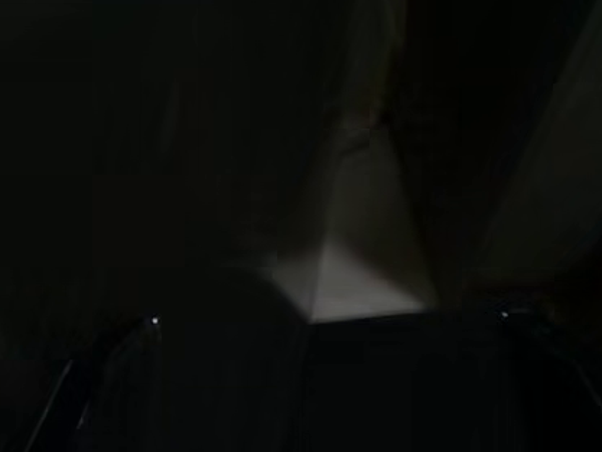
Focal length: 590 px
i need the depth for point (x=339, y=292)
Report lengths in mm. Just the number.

874

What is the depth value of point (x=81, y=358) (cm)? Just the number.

8.5

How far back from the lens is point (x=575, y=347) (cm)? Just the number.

7.8

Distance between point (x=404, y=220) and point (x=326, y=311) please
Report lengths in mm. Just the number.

211

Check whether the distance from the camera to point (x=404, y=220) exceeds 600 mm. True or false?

true

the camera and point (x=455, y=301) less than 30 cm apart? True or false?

false

